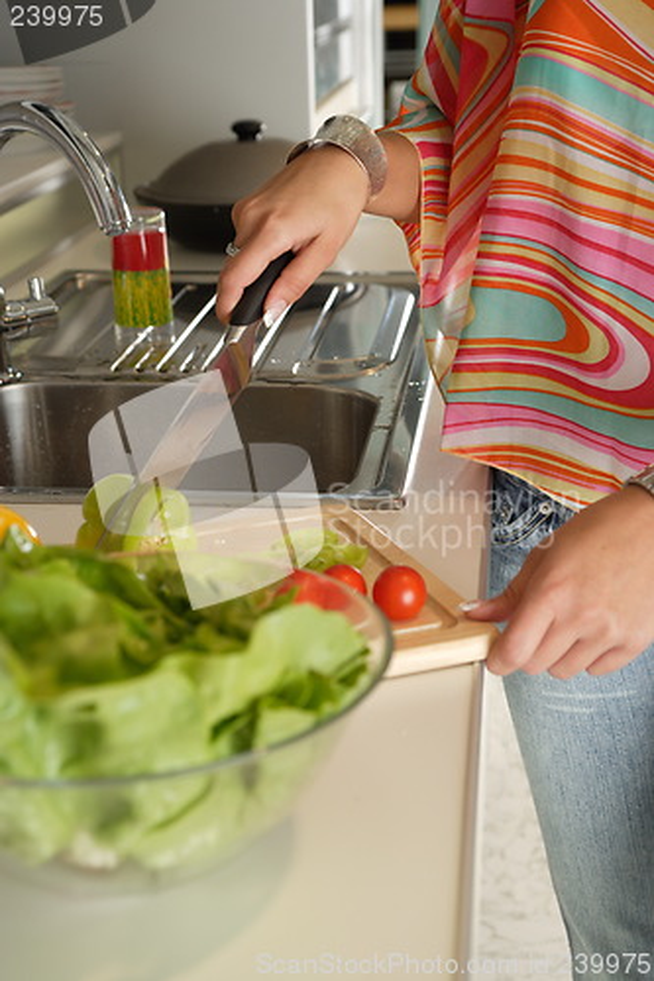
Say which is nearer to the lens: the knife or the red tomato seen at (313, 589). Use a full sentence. When the knife and the red tomato seen at (313, 589) are compared by distance to the camera, the closer is the red tomato.
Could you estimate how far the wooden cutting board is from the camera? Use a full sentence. From the viewpoint of this photo, the wooden cutting board is 1.28m away.
